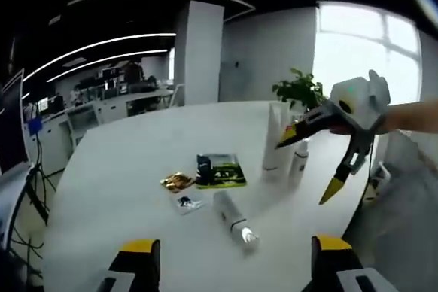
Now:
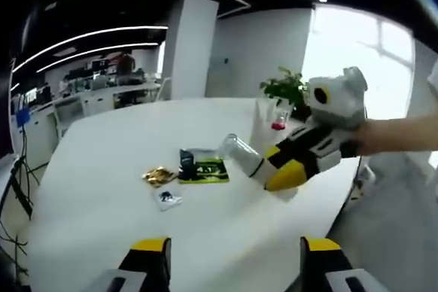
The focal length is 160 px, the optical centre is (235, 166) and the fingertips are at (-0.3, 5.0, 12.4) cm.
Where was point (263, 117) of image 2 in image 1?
[278, 121]
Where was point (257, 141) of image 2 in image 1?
[272, 145]
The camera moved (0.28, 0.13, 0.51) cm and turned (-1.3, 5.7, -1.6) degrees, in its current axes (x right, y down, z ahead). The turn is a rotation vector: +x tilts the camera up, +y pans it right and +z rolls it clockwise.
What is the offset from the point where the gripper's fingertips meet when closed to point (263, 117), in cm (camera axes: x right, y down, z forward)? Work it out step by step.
Same point in image 1: (278, 121)
Lens distortion: small
Without the rotation = (278, 121) rotated by (1.3, -5.7, 1.6) degrees = (263, 119)
Parallax in y = 119 - 117 = 2 px, too small to triangulate
Depth ≈ 31.3 cm
Right of the camera ≈ 5.8 cm
Down from the camera ≈ -10.0 cm
Offset = (right, down, depth) - fingertips = (5.8, -10.0, 31.3) - (-0.3, 5.0, 12.4) = (6.1, -15.0, 18.9) cm
If I closed now, would that point be between the fingertips? no
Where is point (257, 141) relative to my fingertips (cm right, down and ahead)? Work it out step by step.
Same point in image 1: (272, 145)
Lens distortion: small
Without the rotation = (272, 145) rotated by (1.3, -5.7, 1.6) degrees = (256, 143)
Parallax in y = 143 - 141 = 2 px, too small to triangulate
Depth ≈ 34.1 cm
Right of the camera = (x - centre x) × depth / focal length = (257 - 235) × 34.1 / 160 = 4.7 cm
Down from the camera = (y - centre y) × depth / focal length = (141 - 166) × 34.1 / 160 = -5.3 cm
Offset = (right, down, depth) - fingertips = (4.7, -5.3, 34.1) - (-0.3, 5.0, 12.4) = (5.0, -10.3, 21.7) cm
If I closed now, would that point be between the fingertips? no
